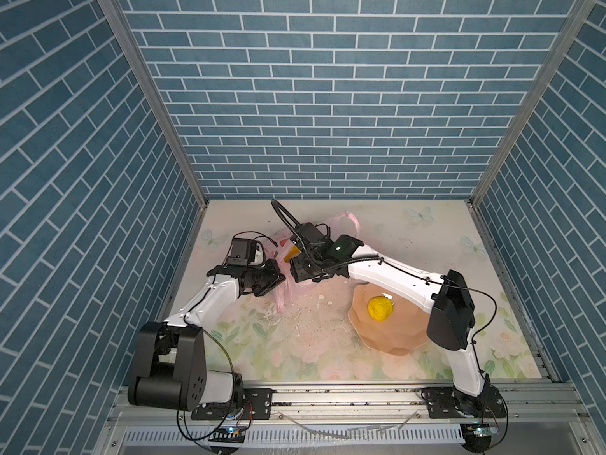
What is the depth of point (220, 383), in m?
0.599
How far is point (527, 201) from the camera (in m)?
0.955
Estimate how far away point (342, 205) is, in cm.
126.6
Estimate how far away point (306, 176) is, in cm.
117.5
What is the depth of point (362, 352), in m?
0.842
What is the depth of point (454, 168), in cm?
115.2
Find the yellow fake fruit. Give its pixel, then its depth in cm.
(381, 307), 86.4 cm
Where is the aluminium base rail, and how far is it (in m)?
(363, 405), 0.766 m
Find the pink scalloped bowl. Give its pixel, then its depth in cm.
(368, 328), 88.1 cm
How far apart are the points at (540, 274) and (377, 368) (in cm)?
59.3
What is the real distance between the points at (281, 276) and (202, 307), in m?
0.297
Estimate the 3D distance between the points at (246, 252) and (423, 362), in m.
0.589
